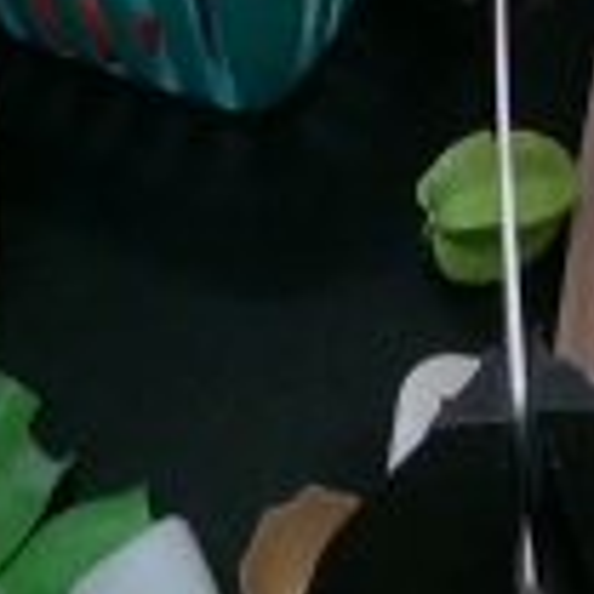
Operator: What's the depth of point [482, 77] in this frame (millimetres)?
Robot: Approximately 507 millimetres.
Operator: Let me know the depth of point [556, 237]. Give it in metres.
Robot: Approximately 0.424 metres.
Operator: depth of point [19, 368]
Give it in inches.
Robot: Approximately 16.0 inches.
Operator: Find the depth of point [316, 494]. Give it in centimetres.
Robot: Approximately 32.0 centimetres.
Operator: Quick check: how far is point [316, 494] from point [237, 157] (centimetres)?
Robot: Approximately 19.7 centimetres.
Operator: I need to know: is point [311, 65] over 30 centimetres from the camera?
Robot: Yes.
